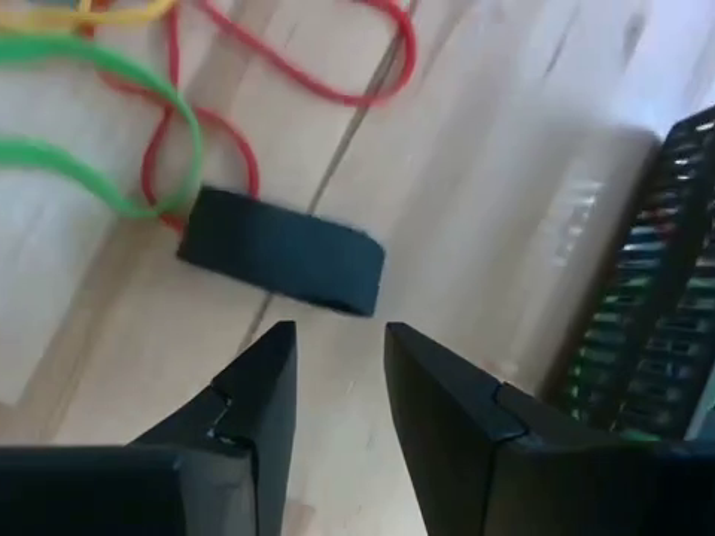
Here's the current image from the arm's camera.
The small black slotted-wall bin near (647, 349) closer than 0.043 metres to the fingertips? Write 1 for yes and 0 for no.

0

